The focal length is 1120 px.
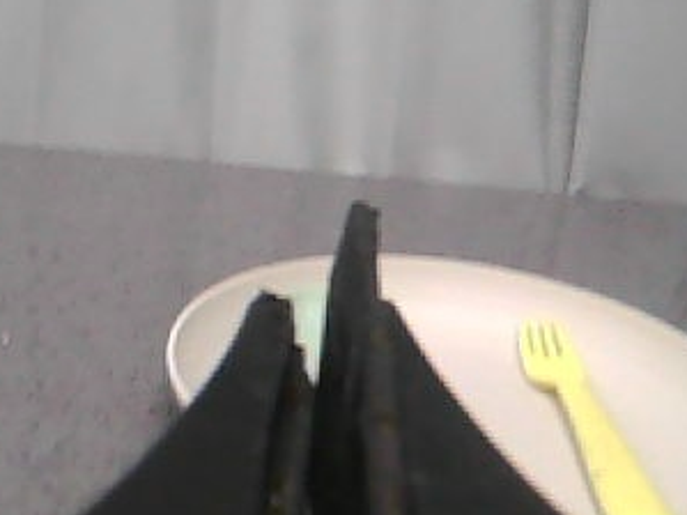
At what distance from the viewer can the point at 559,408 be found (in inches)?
18.38

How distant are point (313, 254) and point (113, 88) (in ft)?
0.74

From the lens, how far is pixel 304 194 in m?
0.73

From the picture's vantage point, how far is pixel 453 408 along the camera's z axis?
9.9 centimetres

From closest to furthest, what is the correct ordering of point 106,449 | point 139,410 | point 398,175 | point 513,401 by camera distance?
point 106,449 < point 139,410 < point 513,401 < point 398,175

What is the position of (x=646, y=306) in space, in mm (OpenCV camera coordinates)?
(159, 25, 602)

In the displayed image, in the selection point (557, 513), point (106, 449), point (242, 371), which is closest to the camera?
point (557, 513)

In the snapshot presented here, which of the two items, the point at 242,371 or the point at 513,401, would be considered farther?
the point at 513,401

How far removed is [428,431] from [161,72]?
0.69 m

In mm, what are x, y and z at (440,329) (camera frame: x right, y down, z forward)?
(44, 32, 517)

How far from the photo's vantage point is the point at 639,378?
47.7 centimetres

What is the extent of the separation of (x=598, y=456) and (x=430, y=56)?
405mm

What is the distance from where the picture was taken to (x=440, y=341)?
1.670 ft

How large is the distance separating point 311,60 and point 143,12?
118 millimetres

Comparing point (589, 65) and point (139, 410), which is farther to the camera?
point (589, 65)

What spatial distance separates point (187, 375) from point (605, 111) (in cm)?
45.7

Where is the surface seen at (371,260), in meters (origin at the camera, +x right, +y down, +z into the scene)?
(0.003, 0.000, 0.127)

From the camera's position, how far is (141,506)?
0.08 meters

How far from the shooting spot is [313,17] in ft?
2.46

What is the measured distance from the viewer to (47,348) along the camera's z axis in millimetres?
477

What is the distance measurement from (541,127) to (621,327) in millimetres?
313

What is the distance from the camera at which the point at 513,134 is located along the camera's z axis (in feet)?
2.58

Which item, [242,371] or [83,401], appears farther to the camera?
[83,401]
